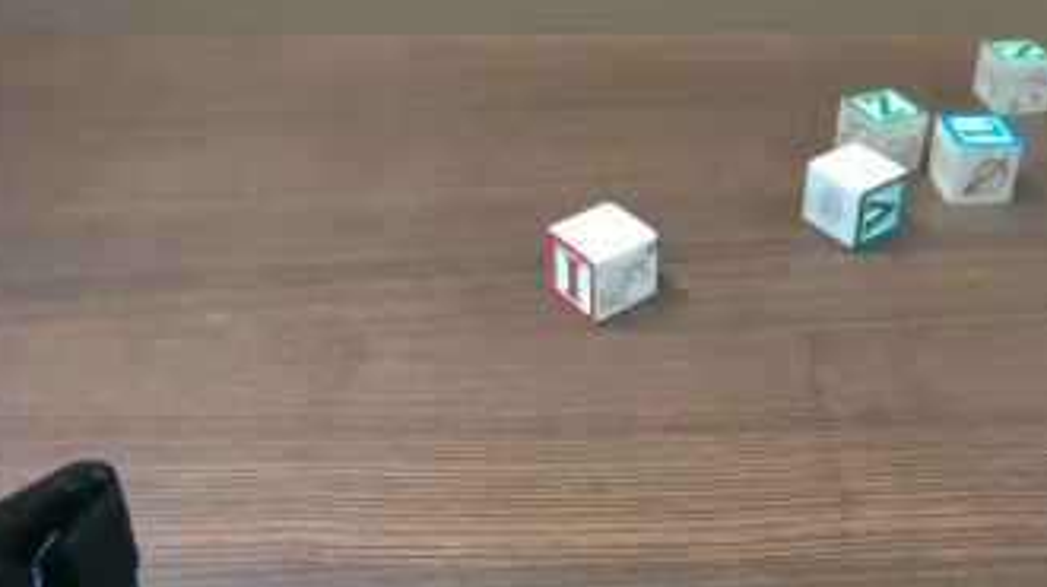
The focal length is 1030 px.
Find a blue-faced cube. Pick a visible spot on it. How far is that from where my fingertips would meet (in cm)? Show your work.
Where the fingertips would meet: pixel (632, 517), depth ≈ 9.5 cm
Blue-faced cube: pixel (978, 144), depth ≈ 45.2 cm
Ahead = object depth - fingertip depth = 45.2 - 9.5 = 35.7 cm
Right of the fingertips ≈ 14.8 cm
Down from the fingertips ≈ -3.7 cm
Distance = √(ahead² + right² + down²) = √(35.7² + 14.8² + (-3.7)²) = 38.8 cm
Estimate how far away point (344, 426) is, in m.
0.339
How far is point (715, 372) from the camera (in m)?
0.365
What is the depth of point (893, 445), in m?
0.336
